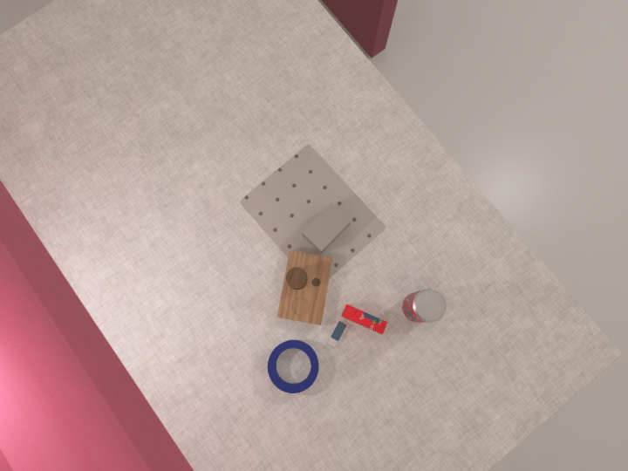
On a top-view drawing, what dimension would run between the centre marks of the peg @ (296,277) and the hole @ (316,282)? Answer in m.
0.04 meters
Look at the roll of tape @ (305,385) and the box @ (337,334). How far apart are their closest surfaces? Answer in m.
0.03 meters
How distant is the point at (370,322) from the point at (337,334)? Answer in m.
0.08 meters
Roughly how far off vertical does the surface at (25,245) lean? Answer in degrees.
0°
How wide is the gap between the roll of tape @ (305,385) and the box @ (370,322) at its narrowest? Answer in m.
0.09 meters
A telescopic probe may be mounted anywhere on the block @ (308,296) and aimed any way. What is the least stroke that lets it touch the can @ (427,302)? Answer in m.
0.17 meters
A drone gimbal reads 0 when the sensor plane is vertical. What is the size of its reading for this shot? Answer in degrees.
79°
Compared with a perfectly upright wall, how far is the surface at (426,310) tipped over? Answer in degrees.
90°
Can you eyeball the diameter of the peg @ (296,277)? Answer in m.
0.05 meters
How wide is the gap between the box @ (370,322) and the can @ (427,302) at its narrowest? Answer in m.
0.04 meters
